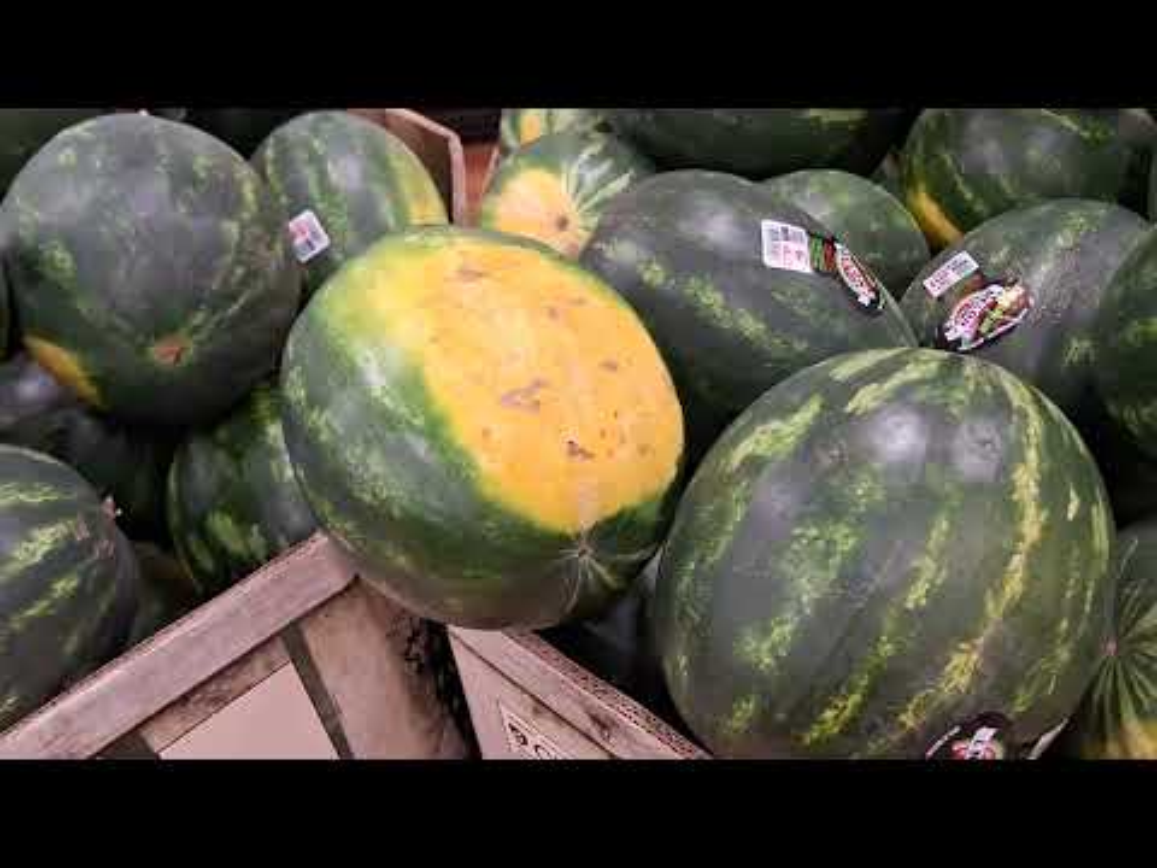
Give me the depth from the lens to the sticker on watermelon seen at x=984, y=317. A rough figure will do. It's roughly 122 cm from the lens.
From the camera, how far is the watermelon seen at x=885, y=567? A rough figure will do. It's 92 cm away.
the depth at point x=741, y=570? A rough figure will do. Maybe 96 cm.
